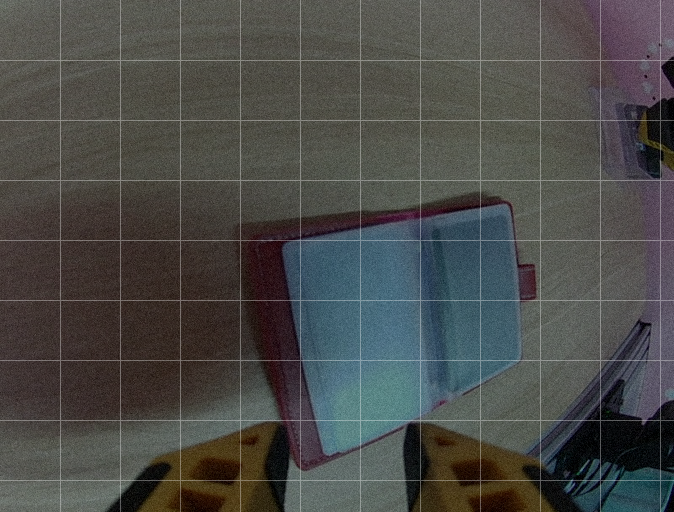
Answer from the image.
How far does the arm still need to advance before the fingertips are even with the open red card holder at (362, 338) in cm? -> 5.7cm
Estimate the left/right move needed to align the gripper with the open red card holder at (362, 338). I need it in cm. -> Right 0.7cm
